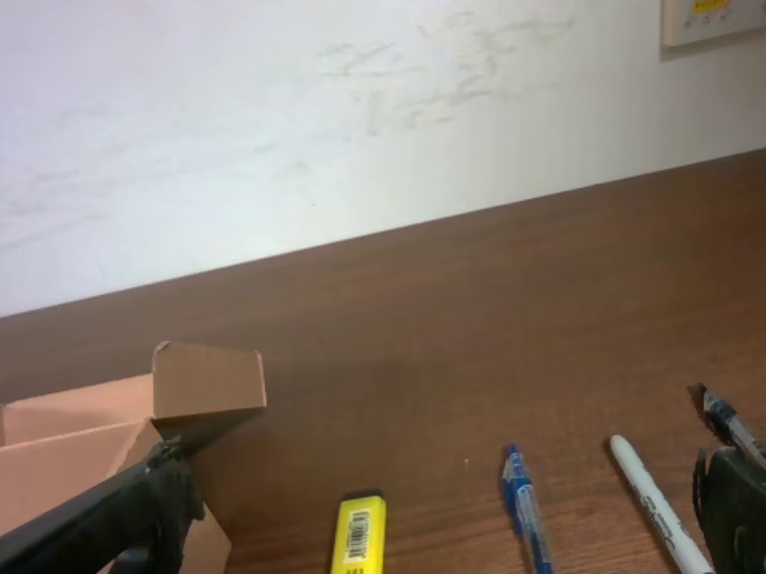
Operator: In a horizontally flipped copy of this photo, is the white marker at 661,515 to the right or left of the blue pen at 519,491?
Robot: left
Operator: Quick one: tapping the white marker at 661,515 to move it farther from the blue pen at 519,491. left or right side, as seen in the image?
Robot: left
